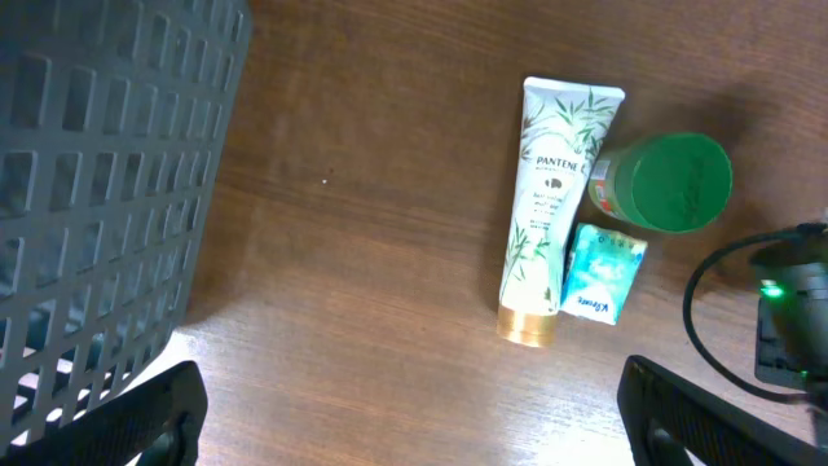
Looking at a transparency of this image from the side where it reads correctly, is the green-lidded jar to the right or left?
right
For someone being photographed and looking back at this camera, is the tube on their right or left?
left
